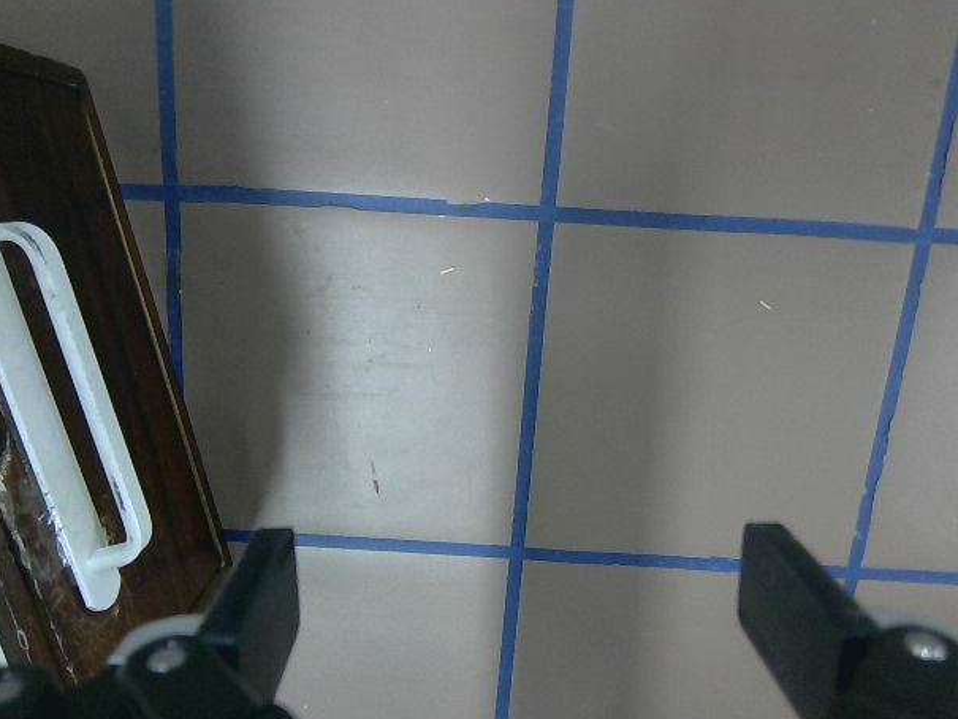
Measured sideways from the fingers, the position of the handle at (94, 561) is 187 mm to the left.
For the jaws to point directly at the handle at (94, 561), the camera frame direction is down.
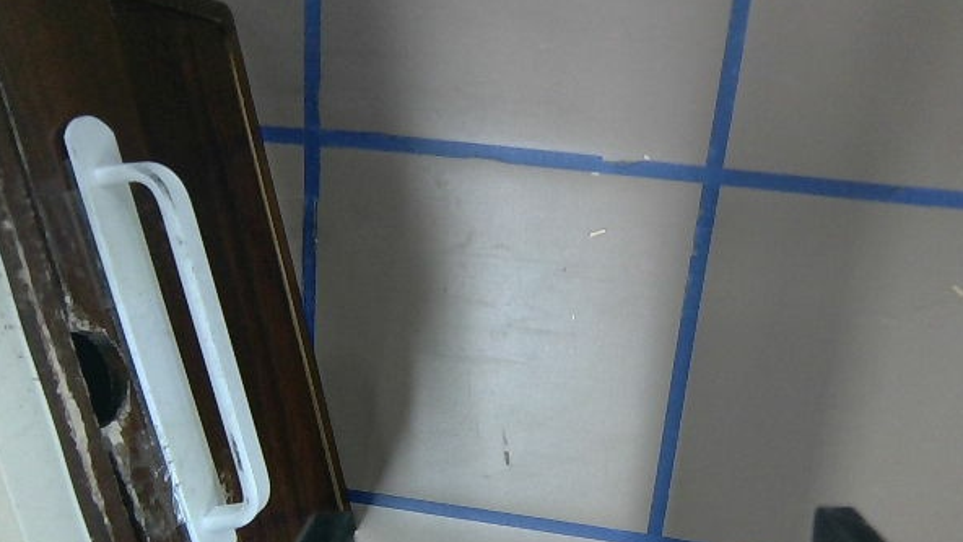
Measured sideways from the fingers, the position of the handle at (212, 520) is 156 mm to the left.
